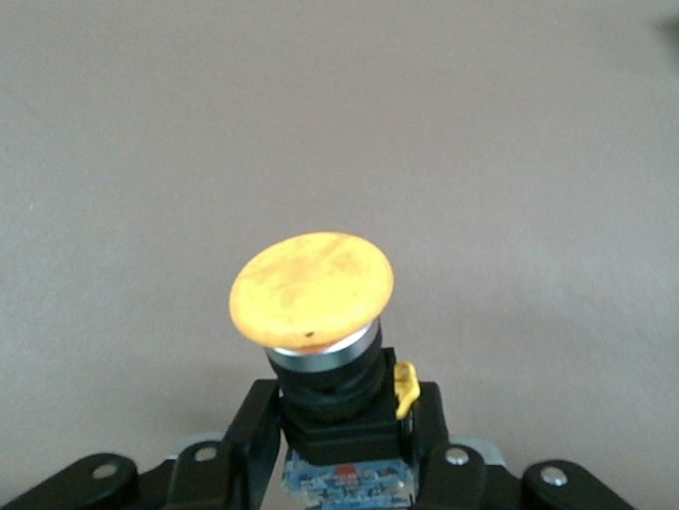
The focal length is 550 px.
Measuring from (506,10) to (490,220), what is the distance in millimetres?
148

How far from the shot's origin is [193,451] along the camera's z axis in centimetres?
12.3

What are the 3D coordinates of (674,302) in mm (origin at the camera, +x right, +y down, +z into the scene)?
(190, 27, 297)

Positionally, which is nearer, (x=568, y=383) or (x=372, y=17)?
(x=568, y=383)

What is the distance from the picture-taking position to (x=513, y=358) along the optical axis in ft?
0.933

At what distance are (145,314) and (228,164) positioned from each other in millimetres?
91

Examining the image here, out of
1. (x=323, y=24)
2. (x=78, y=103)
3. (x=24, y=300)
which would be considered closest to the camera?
(x=24, y=300)

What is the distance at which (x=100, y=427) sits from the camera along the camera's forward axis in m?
0.267

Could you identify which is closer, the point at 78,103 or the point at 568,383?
the point at 568,383

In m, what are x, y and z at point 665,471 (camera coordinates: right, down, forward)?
(0.168, 0.111, 0.273)

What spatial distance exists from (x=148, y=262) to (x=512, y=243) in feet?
0.642

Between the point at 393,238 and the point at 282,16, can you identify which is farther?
the point at 282,16

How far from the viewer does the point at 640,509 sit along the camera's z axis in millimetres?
267

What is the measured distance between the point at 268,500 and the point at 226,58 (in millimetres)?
241

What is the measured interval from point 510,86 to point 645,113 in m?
0.089

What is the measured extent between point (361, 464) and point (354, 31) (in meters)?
0.271

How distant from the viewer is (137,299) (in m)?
0.284

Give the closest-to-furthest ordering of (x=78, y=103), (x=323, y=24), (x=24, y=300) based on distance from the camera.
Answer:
(x=24, y=300) < (x=78, y=103) < (x=323, y=24)

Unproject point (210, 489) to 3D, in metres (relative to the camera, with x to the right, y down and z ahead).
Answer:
(-0.025, 0.045, 0.109)

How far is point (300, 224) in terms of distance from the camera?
29.8cm

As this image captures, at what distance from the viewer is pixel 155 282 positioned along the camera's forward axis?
11.29 inches

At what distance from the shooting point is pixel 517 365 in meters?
0.284

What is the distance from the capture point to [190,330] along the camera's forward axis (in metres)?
0.281
